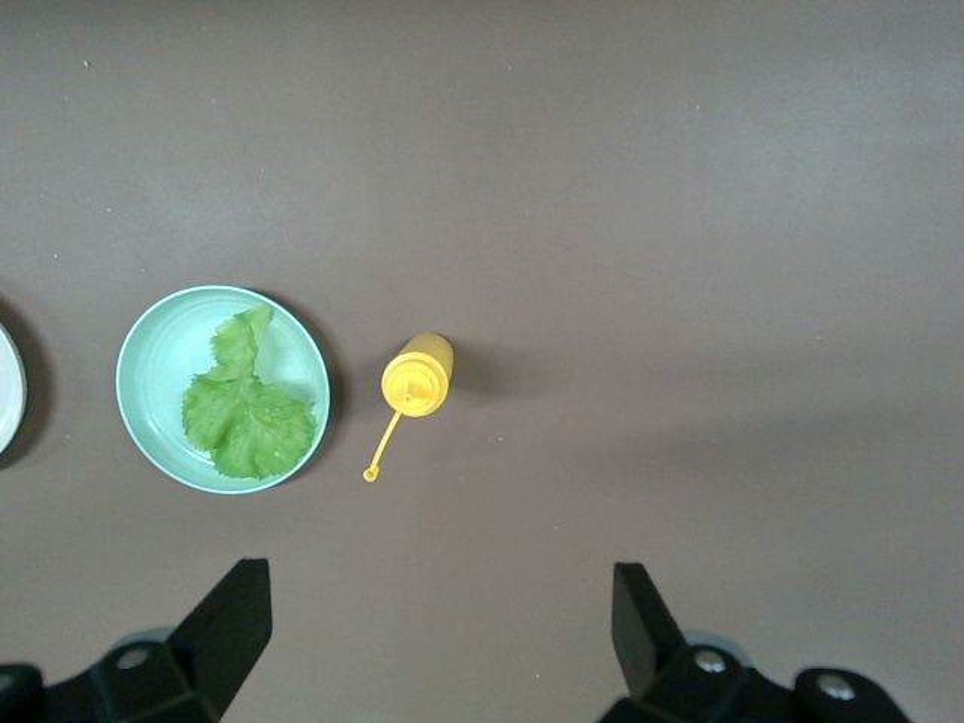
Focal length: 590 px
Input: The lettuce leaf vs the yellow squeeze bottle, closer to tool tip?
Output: the yellow squeeze bottle
